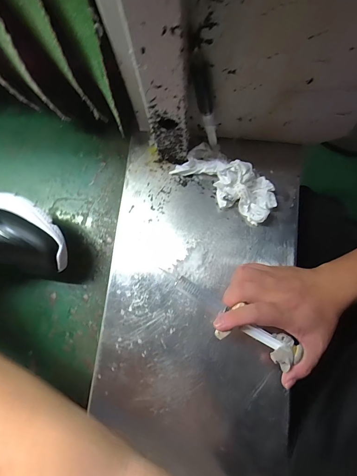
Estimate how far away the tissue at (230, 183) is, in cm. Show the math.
Endpoints: (188, 153), (271, 211)
Actual size ~ 13.1 cm
Size in pixels = sqrt((271 - 188)**2 + (211 - 153)**2) = 101 px
Focal length ~ 300 px
Distance = focal length * actual size / size in pixels = 300 * 13.1 / 101 = 38.9 cm
